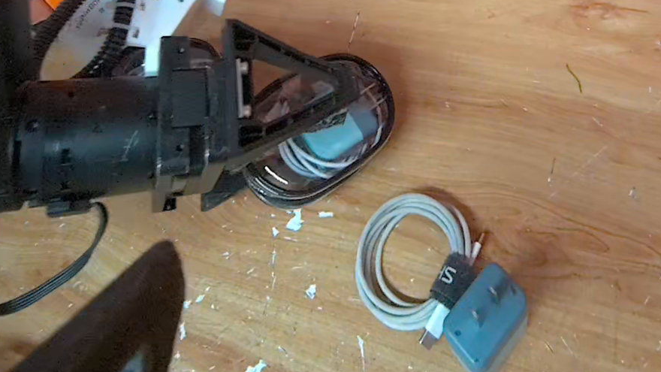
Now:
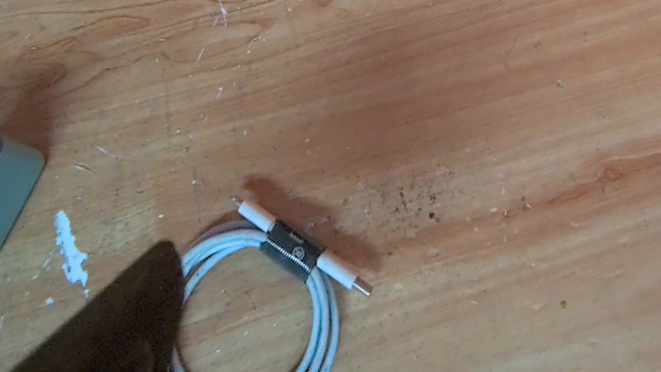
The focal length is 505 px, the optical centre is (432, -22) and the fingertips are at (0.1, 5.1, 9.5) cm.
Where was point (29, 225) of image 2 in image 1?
out of view
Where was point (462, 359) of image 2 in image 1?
out of view
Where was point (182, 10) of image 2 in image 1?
[635, 251]
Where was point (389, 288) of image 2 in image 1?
out of view
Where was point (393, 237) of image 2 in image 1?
out of view
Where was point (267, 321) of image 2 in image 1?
out of view
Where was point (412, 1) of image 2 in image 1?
out of view
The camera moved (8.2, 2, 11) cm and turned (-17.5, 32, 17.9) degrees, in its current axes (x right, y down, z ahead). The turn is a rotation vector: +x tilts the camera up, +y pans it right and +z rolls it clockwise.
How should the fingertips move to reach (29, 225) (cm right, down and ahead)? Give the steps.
Match in image 1: out of view, so can't triangulate
Depth by eye ≈ 20.0 cm
Right of the camera ≈ -16.0 cm
Down from the camera ≈ 9.1 cm
Offset = (right, down, depth) - fingertips = (-16.0, 9.1, 20.0) - (0.1, 5.1, 9.5) = (-16.1, 4.0, 10.5) cm
If I closed now, would that point be between the fingertips? no
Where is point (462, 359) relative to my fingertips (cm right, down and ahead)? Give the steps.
Match in image 1: out of view, so can't triangulate
Depth by eye ≈ 19.9 cm
Right of the camera ≈ 1.2 cm
Down from the camera ≈ 14.0 cm
Offset = (right, down, depth) - fingertips = (1.2, 14.0, 19.9) - (0.1, 5.1, 9.5) = (1.1, 8.9, 10.4) cm
If I closed now, would that point be between the fingertips? no
